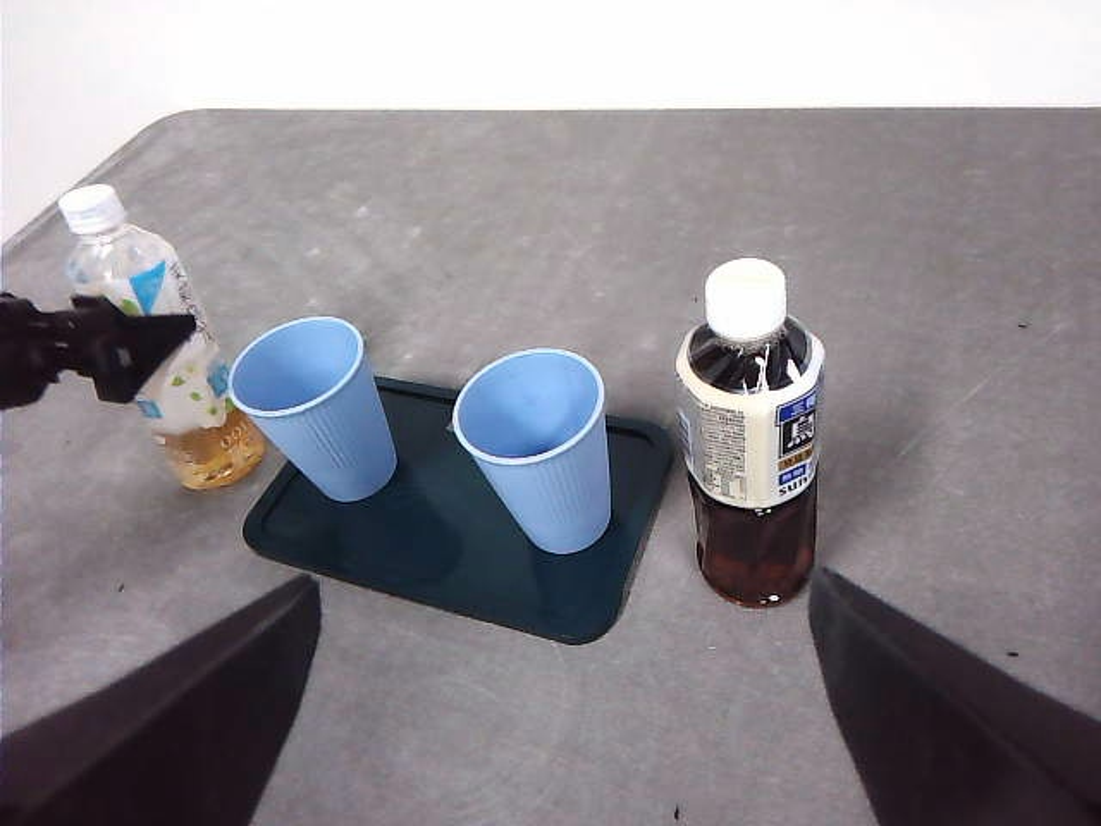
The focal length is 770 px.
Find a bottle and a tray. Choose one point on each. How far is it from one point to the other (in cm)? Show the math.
Bottle: pixel (121, 262), depth: about 45.3 cm
Tray: pixel (434, 541), depth: about 49.5 cm
Offset across the image: about 24.3 cm
Depth offset = 49.5 - 45.3 = 4.2 cm
Total distance = sqrt(offset across the image^2 + depth offset^2) = sqrt(24.3^2 + 4.2^2) = 24.7 cm
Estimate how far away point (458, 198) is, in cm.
76.0
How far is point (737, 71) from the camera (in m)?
0.748
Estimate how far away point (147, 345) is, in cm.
46.4
